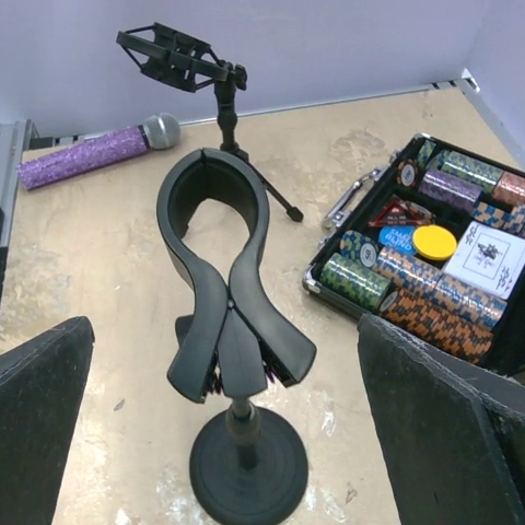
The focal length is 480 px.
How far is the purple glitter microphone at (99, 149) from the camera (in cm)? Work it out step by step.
Actual size ≈ 23.8 cm
Opposite edges: (18, 174), (180, 126)
Apparent size = √((180 − 18)² + (174 − 126)²) = 169 px
Depth = focal length × actual size / apparent size = 480 × 23.8 / 169 = 67.6 cm
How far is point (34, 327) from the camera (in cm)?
54.7
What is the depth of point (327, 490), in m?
0.428
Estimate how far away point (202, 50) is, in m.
0.411
